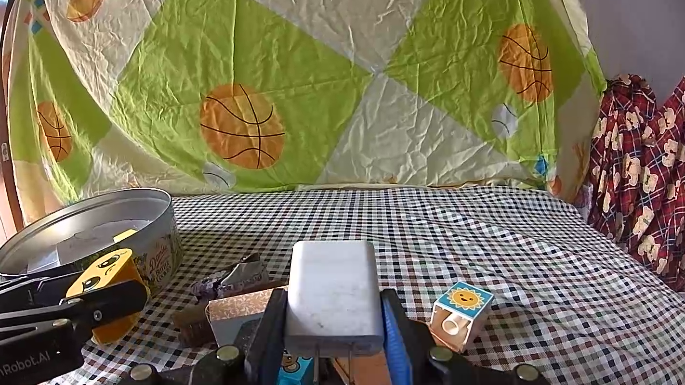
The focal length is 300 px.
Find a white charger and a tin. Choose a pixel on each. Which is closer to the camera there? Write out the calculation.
White charger: pixel (334, 298), depth: about 11.1 cm
Tin: pixel (160, 250), depth: about 25.8 cm
Depths: 11.1 < 25.8
Answer: white charger
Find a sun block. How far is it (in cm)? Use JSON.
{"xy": [461, 313], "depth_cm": 17.4}
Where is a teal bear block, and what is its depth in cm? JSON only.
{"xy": [294, 380], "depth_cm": 13.4}
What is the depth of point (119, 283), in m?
0.125
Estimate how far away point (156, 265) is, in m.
0.250
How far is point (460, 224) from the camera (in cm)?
38.7
